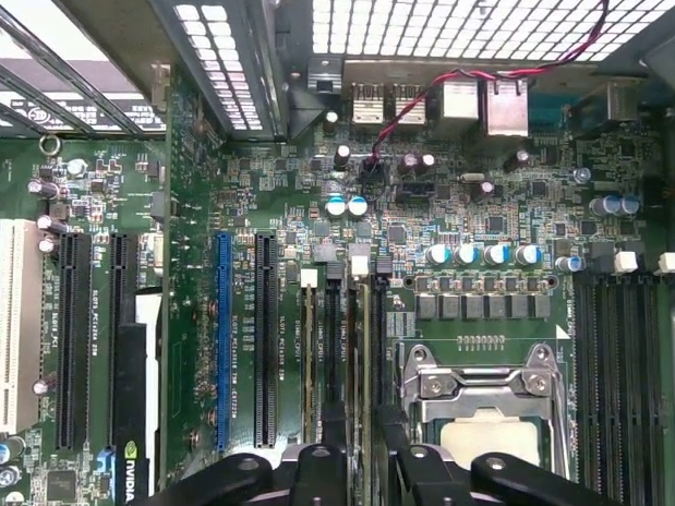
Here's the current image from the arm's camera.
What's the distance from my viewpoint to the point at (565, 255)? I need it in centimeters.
19.8 cm
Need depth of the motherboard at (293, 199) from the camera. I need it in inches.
7.6 in
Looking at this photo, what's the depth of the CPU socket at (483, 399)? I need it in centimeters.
18.6 cm
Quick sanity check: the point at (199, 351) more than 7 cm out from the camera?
yes
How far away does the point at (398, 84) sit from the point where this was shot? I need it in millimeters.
182 mm
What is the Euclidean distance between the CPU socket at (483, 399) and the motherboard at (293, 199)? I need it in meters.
0.121 m
